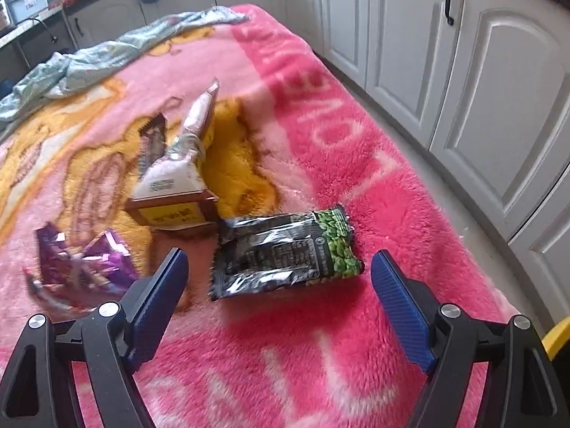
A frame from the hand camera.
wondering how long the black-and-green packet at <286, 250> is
77 millimeters

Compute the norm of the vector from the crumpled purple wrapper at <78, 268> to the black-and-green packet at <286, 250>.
125 millimeters

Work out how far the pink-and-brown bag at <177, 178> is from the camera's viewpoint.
156 millimeters

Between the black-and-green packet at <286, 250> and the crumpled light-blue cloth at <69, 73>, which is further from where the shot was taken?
The crumpled light-blue cloth

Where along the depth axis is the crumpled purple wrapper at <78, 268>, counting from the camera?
128 millimeters

